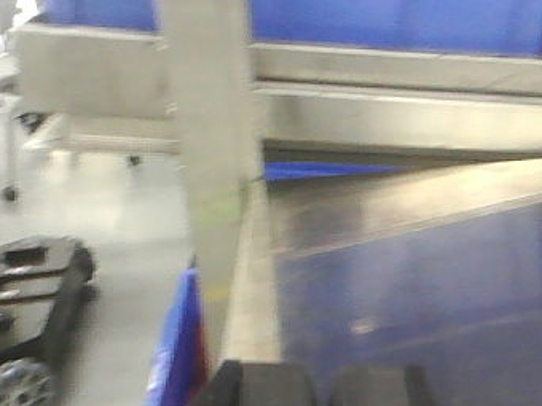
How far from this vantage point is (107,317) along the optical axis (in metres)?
1.723

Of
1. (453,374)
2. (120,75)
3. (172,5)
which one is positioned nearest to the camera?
(453,374)

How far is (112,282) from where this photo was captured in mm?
1900

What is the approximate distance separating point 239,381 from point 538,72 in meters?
0.616

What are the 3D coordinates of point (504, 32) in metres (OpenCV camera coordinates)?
(0.207, -0.151, 0.698)

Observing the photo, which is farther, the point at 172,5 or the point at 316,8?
the point at 316,8

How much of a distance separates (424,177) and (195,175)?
188 mm

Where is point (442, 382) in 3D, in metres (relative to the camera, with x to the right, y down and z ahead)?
(0.076, 0.080, 0.344)

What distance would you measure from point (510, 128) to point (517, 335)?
0.313 metres

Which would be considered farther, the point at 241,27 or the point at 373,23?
the point at 373,23

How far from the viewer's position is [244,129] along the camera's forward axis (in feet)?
2.041

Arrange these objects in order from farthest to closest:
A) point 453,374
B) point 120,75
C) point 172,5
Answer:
point 120,75 > point 172,5 > point 453,374

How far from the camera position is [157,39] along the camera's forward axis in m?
0.641

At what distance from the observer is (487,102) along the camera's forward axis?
64.5cm

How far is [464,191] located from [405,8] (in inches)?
7.61

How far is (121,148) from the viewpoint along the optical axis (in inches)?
27.12

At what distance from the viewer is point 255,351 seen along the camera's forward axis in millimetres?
378

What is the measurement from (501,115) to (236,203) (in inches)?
9.04

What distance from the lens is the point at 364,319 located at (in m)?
0.401

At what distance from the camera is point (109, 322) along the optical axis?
67.11 inches

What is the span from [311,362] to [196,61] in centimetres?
30.8

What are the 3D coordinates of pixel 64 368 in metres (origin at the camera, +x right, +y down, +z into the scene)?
(-0.398, 0.321, 1.525)

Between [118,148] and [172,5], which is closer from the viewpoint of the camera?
[172,5]
